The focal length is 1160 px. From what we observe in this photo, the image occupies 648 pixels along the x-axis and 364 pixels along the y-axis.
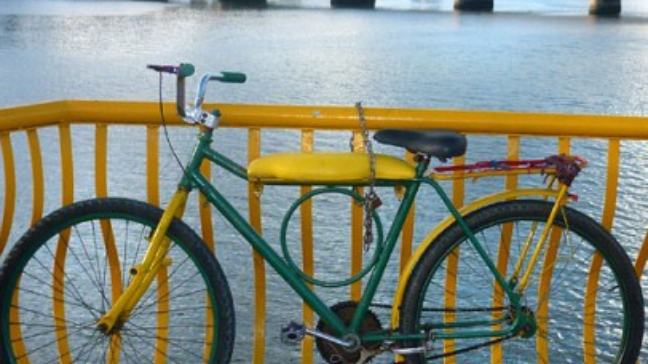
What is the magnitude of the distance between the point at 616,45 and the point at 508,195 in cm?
5118

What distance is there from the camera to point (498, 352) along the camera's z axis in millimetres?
4131

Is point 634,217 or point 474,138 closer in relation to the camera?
point 634,217

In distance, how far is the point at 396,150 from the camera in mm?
18895

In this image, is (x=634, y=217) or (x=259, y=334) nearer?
(x=259, y=334)

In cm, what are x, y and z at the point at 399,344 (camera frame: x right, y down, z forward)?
(24, 51, 364)

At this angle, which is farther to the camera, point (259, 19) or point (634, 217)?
point (259, 19)

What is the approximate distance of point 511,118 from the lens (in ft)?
13.0

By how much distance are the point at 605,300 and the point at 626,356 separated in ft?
22.9

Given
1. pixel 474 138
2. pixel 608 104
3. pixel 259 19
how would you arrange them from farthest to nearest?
pixel 259 19 → pixel 608 104 → pixel 474 138

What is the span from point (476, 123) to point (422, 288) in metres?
0.67

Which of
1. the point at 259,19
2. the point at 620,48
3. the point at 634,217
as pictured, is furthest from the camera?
the point at 259,19

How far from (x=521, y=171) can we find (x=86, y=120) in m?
1.52

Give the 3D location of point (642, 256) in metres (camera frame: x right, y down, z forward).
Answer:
(1.16, 0.27, 4.16)

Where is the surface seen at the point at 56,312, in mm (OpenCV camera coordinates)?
(-1191, 580, 5238)

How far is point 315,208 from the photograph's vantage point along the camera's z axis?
1583cm

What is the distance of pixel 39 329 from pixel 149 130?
6.83m

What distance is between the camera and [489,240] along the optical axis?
14.5ft

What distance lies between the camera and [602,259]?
388 cm

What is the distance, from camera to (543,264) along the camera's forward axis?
3.91 m

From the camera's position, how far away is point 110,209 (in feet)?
11.9

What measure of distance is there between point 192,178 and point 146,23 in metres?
62.2

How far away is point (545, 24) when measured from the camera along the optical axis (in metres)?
71.9
